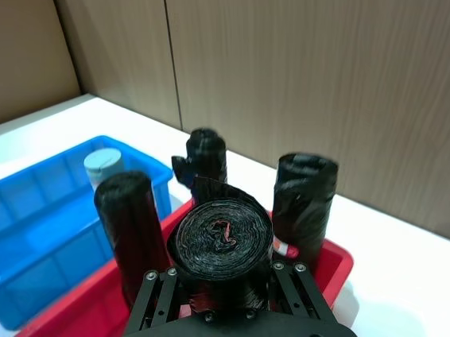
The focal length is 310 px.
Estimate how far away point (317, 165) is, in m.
0.237
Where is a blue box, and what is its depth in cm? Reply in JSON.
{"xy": [19, 218], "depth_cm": 42.7}
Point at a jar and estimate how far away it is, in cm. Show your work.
Location: (104, 168)
Endpoints: (86, 173), (123, 159)
Apparent span = sqrt((123 - 86)^2 + (173 - 159)^2) = 40 px
Real span: about 4.9 cm
Distance = focal length * real span / apparent span = 310 * 4.9 / 40 = 38.0 cm
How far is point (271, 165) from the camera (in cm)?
50.9
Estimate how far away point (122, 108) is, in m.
0.753
